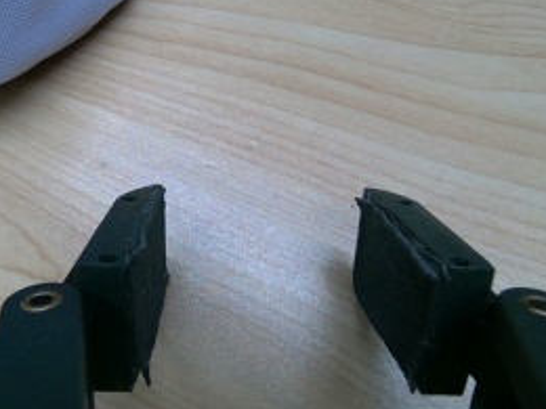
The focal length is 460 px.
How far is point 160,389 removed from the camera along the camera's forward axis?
0.09 meters

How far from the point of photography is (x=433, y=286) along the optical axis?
6.8 centimetres

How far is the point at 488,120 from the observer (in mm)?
141

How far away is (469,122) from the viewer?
140 mm

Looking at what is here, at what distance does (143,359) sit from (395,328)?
42 mm

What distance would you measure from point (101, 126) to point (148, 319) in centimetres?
7.2

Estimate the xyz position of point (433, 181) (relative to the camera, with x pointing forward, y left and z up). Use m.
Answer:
(0.128, -0.043, 0.006)

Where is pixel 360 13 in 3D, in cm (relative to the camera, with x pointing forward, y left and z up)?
(16.1, -2.9, 6.6)

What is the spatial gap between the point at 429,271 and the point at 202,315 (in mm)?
53

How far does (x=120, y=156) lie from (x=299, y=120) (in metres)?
0.05

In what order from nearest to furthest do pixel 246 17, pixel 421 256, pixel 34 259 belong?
pixel 421 256, pixel 34 259, pixel 246 17

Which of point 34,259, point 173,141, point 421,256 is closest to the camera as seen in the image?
point 421,256

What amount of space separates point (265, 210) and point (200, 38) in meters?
0.07

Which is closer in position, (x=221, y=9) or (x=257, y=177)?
(x=257, y=177)

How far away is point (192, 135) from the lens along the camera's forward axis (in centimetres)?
12.8

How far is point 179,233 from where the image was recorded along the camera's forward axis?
0.368 ft

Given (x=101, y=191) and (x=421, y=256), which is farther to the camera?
(x=101, y=191)

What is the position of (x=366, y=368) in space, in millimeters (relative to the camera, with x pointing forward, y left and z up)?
(101, -20, -35)

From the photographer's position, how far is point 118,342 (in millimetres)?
66

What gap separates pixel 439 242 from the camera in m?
0.07

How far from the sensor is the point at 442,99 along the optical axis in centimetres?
14.4

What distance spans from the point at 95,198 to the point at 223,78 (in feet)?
0.18

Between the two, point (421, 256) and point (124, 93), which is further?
point (124, 93)
